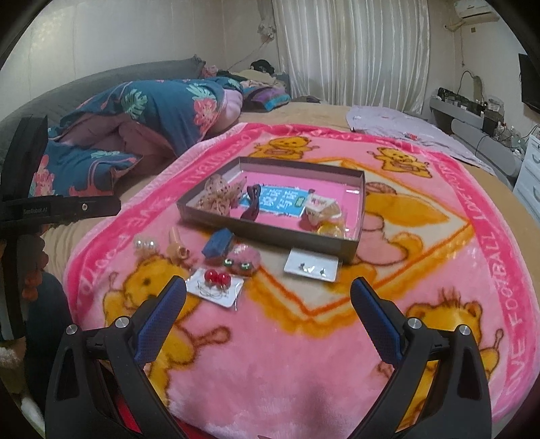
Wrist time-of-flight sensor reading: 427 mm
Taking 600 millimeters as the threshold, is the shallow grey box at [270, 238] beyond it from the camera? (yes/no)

no

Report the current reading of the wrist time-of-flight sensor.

The wrist time-of-flight sensor reads 427 mm.

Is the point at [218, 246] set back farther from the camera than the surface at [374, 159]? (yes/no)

no

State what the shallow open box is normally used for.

holding small items

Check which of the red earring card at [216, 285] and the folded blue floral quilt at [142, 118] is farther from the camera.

the folded blue floral quilt

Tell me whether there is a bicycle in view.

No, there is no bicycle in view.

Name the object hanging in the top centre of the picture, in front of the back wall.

a pale curtain

